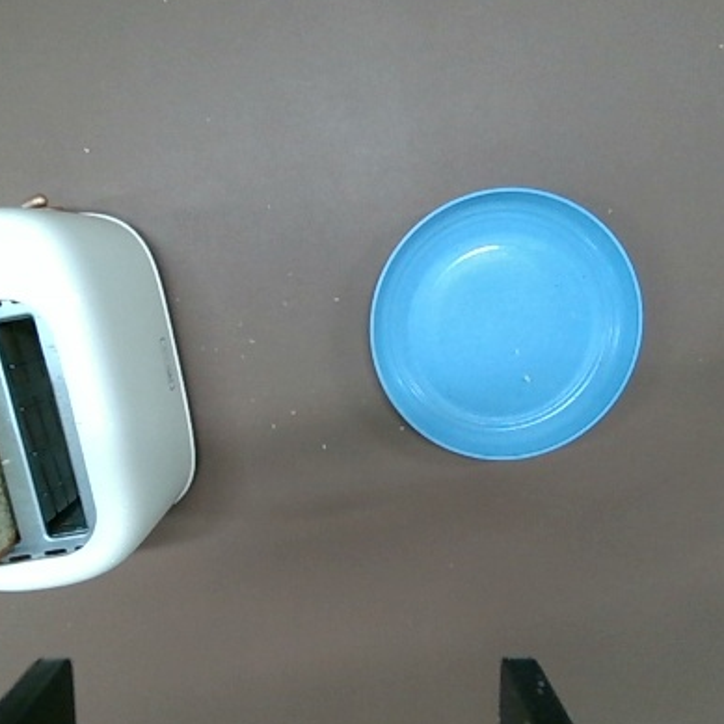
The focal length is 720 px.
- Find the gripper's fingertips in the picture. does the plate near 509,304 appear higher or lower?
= higher
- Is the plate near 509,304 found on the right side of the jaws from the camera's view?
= yes
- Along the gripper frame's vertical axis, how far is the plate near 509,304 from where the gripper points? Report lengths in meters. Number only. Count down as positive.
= -0.101
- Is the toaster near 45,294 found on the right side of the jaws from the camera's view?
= no
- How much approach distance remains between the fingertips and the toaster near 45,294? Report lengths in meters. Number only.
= 0.238
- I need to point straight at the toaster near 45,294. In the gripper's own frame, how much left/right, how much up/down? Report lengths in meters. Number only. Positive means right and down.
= (-0.149, -0.099)
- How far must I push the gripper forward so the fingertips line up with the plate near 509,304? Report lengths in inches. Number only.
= 15.2
